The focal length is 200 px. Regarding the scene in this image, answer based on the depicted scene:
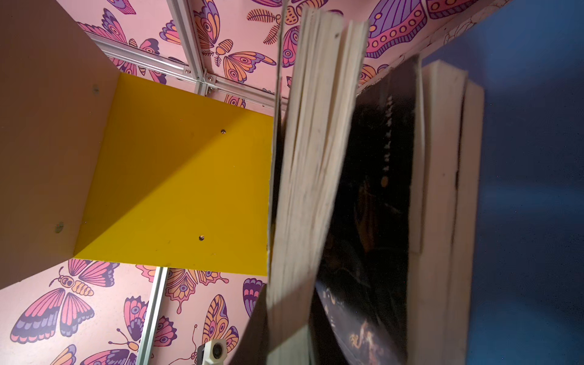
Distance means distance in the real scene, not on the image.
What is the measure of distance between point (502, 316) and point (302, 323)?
0.254 ft

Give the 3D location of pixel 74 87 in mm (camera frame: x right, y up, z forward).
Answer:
(-185, 74, 178)

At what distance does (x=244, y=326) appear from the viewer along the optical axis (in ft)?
2.026

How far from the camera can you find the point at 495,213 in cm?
8.5

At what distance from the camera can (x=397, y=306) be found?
8.4cm

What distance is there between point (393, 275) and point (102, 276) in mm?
755

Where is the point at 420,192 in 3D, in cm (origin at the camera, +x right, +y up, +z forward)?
(5.3, -0.6, 8.1)

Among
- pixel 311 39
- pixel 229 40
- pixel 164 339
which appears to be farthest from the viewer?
pixel 164 339

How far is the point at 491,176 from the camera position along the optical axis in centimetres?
8.8

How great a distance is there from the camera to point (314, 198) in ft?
0.234

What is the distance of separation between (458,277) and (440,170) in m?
0.044

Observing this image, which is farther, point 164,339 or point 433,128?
point 164,339

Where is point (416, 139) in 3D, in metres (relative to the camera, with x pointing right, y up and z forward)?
(0.051, 0.014, 0.081)

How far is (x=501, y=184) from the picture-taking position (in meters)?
0.084

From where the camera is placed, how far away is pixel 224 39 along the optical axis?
0.457 meters

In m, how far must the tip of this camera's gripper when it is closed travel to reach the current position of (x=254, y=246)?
0.184

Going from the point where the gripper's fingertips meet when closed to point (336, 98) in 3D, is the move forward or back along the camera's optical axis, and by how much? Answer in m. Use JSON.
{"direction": "back", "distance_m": 0.025}

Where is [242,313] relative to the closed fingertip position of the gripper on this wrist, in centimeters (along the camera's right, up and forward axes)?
(-13.7, -34.9, 55.1)

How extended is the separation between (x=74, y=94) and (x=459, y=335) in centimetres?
30.5

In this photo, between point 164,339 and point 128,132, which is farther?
point 164,339

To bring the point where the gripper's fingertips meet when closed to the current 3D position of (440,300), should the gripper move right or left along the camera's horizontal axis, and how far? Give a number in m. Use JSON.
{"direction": "right", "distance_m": 0.063}

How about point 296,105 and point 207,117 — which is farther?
point 207,117

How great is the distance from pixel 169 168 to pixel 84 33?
132mm

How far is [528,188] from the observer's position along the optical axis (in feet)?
0.250

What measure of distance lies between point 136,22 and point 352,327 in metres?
0.651

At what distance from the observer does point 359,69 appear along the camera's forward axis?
68 mm

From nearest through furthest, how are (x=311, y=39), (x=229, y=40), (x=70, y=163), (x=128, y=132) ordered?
(x=311, y=39) → (x=70, y=163) → (x=128, y=132) → (x=229, y=40)
